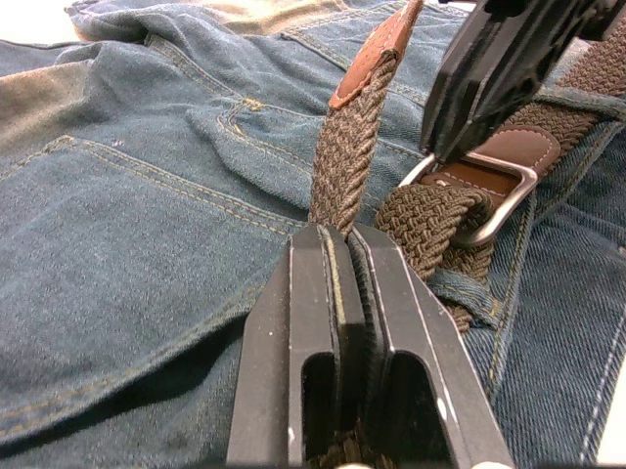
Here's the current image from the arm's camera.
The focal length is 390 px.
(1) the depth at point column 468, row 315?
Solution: ~11.4 centimetres
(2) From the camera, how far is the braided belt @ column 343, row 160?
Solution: ~10.1 centimetres
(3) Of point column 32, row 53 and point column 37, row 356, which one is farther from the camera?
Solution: Point column 32, row 53
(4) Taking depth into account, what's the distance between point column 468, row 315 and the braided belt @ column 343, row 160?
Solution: ~5.9 centimetres
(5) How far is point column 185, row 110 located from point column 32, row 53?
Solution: ~20.5 centimetres
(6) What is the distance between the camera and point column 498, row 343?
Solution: ~11.3 centimetres
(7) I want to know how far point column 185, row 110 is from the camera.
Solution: ~24.2 centimetres
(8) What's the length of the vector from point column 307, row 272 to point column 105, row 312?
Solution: ~10.7 centimetres
